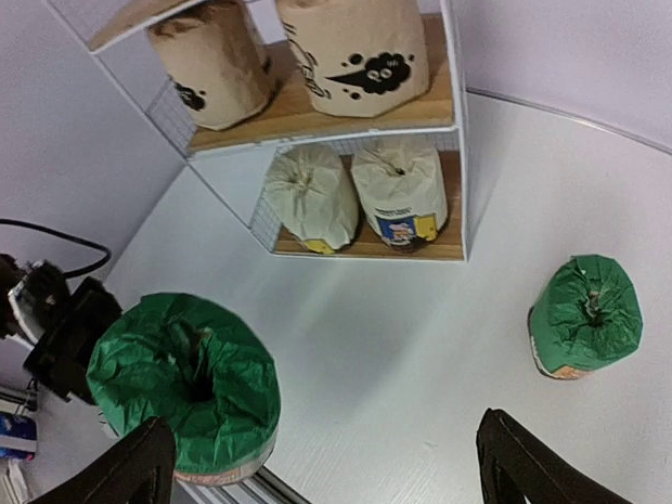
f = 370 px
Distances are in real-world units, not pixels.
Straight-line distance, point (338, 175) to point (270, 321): 9.4 in.
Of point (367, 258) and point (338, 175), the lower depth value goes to point (338, 175).
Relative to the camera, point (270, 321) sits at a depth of 21.3 in.
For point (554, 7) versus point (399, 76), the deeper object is point (554, 7).
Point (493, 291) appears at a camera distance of 17.8 in.
